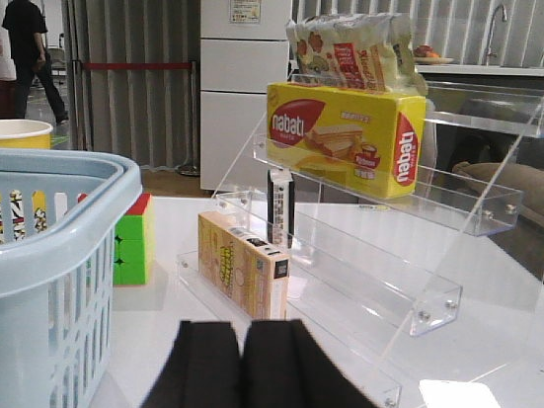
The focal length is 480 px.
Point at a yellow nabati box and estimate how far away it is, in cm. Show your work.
Position in the image: (355, 138)
Edges: (338, 183), (347, 89)
Span in pixels = sqrt((347 - 338)**2 + (183 - 89)**2) = 94 px
Physical span ~ 9.2 cm
Depth = focal length * physical span / span in pixels = 480 * 9.2 / 94 = 47.0 cm
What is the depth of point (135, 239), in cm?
56.1
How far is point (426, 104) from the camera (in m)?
0.43
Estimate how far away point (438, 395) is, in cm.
41.8
